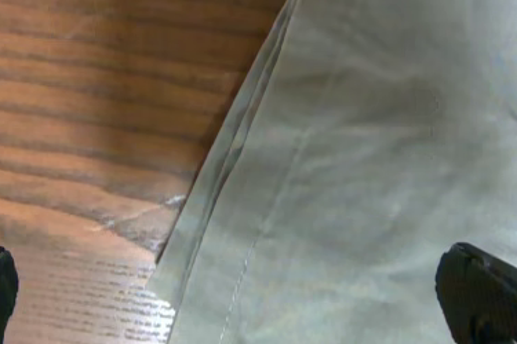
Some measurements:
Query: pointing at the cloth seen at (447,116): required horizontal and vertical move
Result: Right: 7.6 centimetres; up: 0.3 centimetres.
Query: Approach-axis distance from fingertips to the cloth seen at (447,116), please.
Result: Roughly 6.7 centimetres.
